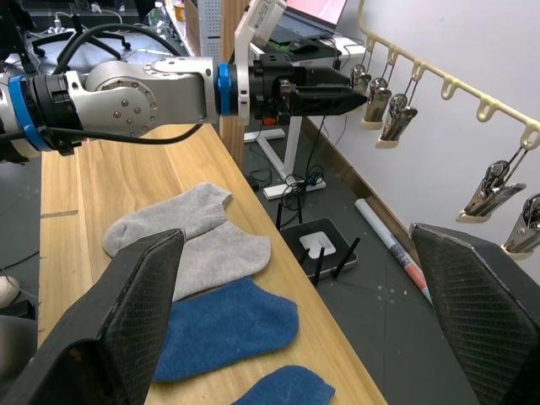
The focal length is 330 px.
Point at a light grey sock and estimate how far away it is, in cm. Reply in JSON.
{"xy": [196, 211], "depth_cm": 47.0}
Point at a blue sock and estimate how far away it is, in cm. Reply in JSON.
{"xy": [234, 322], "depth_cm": 35.3}
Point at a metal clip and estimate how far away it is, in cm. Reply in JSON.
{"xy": [494, 193], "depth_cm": 28.6}
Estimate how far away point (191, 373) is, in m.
0.311
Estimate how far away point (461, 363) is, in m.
0.081
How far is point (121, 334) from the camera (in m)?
0.062
